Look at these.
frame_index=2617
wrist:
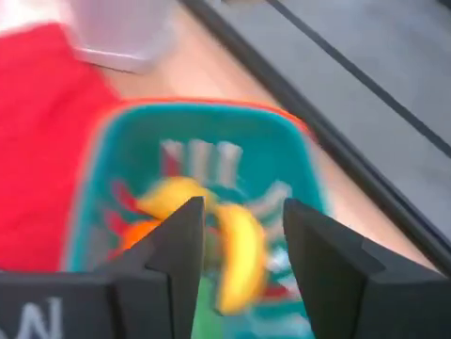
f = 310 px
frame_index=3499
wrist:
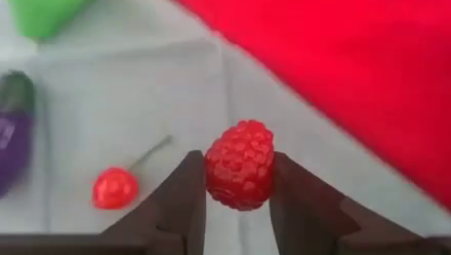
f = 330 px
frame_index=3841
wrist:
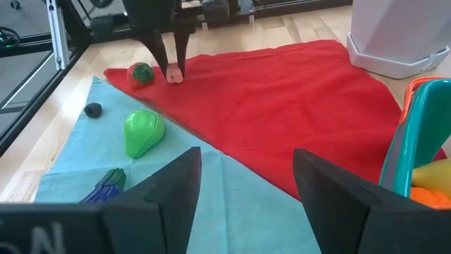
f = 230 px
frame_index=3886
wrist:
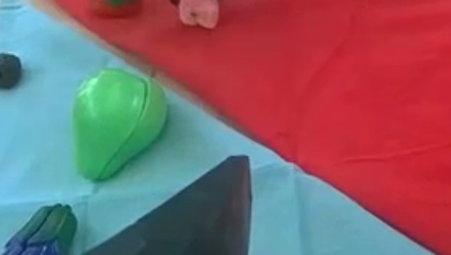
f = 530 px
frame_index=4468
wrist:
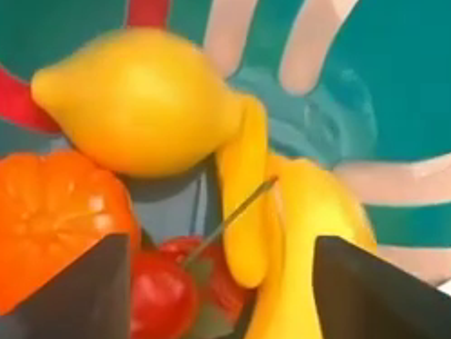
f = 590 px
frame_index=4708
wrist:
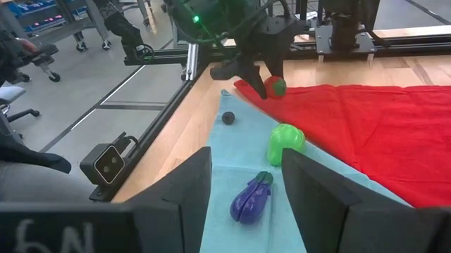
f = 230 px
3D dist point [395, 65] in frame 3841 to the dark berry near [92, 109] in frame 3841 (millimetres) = 448
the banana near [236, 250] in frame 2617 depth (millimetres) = 255
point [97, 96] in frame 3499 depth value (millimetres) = 196
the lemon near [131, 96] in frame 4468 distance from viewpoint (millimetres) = 157
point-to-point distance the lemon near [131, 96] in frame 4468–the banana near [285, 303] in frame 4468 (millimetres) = 69
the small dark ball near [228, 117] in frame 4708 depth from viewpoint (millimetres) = 413
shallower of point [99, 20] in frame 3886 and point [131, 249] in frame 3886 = point [131, 249] in frame 3886
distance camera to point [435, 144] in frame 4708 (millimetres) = 307
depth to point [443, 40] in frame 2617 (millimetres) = 2058
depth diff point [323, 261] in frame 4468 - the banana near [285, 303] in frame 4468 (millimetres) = -58
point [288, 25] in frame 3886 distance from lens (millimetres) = 353
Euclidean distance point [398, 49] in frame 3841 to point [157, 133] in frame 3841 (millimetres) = 335
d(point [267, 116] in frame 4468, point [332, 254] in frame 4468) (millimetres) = 104
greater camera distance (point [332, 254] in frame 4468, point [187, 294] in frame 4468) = point [187, 294] in frame 4468
